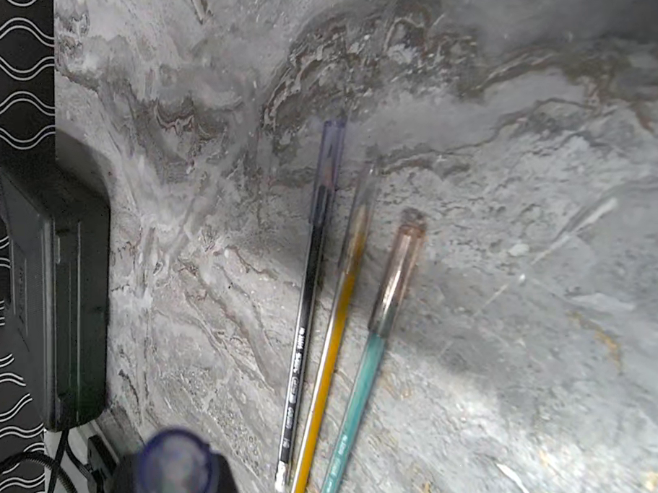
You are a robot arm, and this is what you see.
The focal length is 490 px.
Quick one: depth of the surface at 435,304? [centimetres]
21.6 centimetres
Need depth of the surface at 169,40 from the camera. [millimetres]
318 millimetres
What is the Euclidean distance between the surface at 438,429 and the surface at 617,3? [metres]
0.151 metres
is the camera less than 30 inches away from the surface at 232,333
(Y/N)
Y
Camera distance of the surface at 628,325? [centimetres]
17.7 centimetres
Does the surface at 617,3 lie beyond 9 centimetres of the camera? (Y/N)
Y
